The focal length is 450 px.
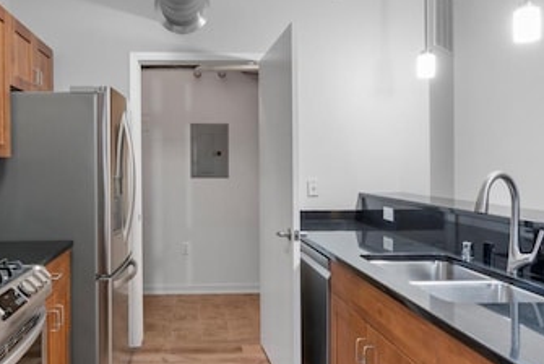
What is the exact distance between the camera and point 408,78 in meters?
3.22

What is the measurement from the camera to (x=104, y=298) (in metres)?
2.22

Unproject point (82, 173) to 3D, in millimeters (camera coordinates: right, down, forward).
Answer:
(-947, -44, 2132)

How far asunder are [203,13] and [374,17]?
115 cm

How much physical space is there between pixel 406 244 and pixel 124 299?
158 cm

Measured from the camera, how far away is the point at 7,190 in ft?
6.92

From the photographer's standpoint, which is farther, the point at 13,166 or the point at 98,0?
the point at 98,0

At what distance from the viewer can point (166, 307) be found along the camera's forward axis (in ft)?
12.4

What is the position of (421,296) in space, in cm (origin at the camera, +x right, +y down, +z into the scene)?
(44, 34, 149)

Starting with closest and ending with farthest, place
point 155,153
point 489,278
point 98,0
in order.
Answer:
point 489,278 → point 98,0 → point 155,153

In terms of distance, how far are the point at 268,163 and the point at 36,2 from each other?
73.5 inches

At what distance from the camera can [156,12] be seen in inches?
114

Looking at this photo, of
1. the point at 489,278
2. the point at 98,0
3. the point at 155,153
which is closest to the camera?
the point at 489,278

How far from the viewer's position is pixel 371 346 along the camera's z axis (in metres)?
1.74

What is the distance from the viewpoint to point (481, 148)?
335 cm

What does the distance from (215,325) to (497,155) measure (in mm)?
2293

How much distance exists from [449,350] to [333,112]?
207 cm

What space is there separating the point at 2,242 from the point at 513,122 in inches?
126

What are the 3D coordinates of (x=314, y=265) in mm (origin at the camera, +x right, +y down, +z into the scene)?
(193, 417, 2377)

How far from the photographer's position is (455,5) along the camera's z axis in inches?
135

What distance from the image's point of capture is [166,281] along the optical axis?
4.20 m

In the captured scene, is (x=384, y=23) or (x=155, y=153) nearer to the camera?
(x=384, y=23)

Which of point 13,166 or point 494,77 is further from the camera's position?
point 494,77
